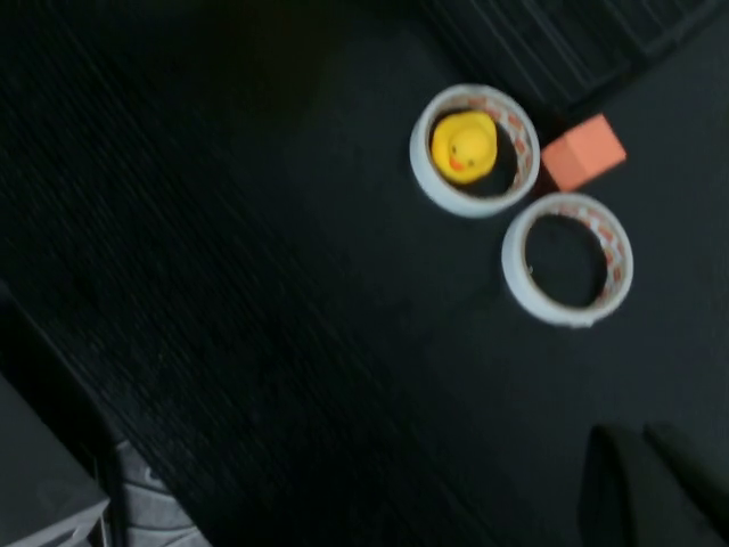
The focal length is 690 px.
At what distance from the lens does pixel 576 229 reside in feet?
1.70

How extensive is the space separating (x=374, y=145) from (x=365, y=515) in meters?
0.25

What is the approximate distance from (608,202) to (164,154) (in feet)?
1.07

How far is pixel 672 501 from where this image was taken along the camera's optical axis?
8.9cm

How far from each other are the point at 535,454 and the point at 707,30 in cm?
39.4

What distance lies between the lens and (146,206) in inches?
16.97

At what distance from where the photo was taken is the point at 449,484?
454 mm

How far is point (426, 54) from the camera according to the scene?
0.51m

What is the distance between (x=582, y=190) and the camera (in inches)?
20.74

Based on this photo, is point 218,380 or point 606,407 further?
point 606,407

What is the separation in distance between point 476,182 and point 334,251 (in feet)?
0.40

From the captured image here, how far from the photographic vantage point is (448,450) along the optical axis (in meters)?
0.46

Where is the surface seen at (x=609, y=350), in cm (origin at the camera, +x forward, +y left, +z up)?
(50.8, -18.1, -4.5)

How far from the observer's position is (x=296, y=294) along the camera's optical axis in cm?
44.8

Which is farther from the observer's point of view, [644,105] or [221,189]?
[644,105]

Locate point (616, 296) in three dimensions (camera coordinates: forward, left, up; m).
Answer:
(0.496, -0.181, -0.006)

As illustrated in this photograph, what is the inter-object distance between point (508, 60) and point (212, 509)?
0.36 metres

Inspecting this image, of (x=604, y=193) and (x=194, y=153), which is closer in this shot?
(x=194, y=153)

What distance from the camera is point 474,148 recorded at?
18.33 inches

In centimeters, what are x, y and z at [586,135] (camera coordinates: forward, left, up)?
(49.0, -15.8, 10.8)

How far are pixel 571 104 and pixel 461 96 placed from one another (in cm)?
8.1
